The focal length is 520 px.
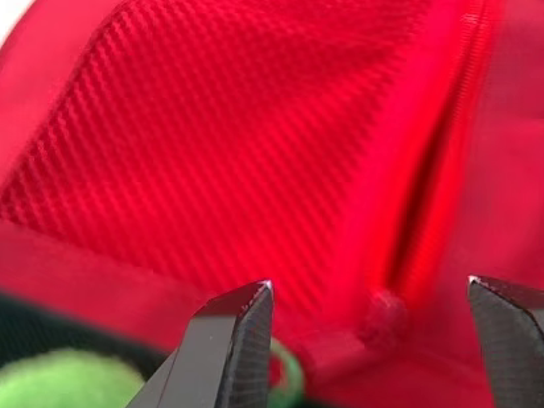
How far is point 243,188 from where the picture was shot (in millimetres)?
147

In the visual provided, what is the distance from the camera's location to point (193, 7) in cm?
18.1

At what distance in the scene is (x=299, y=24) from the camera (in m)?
0.173

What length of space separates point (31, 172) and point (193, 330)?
103 millimetres

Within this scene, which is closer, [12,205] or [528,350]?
[528,350]

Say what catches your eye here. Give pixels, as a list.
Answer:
- green ring (291,382)

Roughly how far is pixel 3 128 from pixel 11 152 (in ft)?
0.034

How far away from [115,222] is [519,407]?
110 millimetres

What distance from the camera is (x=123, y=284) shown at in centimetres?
13.5

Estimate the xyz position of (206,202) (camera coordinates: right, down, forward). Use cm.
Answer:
(-1.7, 0.0, 14.6)

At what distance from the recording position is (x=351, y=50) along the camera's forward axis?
0.545 ft

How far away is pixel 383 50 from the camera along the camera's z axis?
0.165 meters

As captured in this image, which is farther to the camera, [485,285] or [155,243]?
[155,243]

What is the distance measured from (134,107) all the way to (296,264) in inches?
2.89

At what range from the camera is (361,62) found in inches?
6.46

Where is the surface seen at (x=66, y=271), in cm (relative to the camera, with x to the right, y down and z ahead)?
(-5.3, 1.8, 13.9)

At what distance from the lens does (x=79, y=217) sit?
0.147 metres

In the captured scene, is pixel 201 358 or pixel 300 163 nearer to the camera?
pixel 201 358
